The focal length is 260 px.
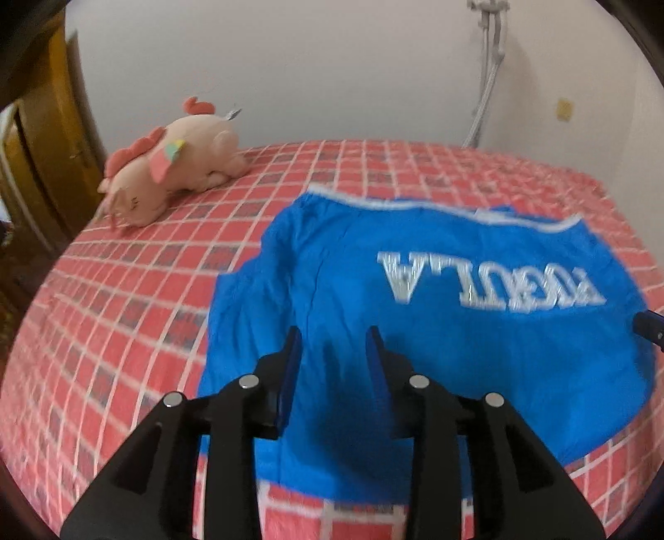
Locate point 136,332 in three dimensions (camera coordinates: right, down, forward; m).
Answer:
(-0.223, 0.067, 0.219)

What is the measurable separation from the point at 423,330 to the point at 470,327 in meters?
0.03

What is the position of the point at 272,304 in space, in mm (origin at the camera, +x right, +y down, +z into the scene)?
(-42, 21, 170)

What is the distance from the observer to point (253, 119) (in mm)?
839

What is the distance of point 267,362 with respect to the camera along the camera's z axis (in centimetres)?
9.1

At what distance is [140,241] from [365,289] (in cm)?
38.7

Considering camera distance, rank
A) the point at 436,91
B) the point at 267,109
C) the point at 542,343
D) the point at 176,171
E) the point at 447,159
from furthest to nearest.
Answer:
the point at 267,109
the point at 436,91
the point at 447,159
the point at 176,171
the point at 542,343

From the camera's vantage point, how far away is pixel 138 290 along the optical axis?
0.26 metres

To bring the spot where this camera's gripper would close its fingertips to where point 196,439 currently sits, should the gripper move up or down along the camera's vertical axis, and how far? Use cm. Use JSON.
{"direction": "down", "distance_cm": 1.9}

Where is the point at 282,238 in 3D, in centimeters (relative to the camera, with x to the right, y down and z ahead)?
(-4.3, -2.9, 21.1)

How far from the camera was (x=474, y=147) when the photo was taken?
0.68m

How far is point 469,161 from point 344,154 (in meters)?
0.26

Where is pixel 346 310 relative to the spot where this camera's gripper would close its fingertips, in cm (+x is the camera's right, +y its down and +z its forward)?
(0.9, -1.0, 3.8)

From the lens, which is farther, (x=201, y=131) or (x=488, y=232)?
(x=201, y=131)

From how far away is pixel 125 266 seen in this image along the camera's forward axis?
0.30m

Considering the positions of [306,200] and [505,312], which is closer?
[505,312]

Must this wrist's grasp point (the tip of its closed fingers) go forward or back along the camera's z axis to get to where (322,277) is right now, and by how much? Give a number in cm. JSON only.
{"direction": "forward", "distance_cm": 5.8}

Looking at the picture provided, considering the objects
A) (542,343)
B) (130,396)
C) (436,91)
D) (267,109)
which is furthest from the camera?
(267,109)

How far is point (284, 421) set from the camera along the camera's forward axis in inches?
2.79

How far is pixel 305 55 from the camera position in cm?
63.9

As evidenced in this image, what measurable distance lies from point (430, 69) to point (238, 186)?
29.73 inches

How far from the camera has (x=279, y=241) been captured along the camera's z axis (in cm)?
20.8

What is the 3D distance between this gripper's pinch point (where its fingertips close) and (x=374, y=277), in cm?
6.6

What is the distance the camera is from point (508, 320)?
145 millimetres

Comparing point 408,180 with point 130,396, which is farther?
point 408,180

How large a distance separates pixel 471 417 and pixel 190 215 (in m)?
0.44

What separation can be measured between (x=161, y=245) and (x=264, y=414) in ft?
1.18
